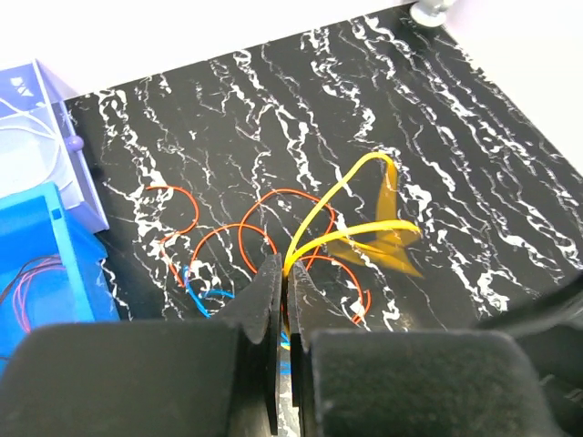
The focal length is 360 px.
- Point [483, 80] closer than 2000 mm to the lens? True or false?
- True.
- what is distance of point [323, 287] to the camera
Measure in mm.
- About 108 mm.
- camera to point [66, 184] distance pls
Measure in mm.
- About 446 mm.
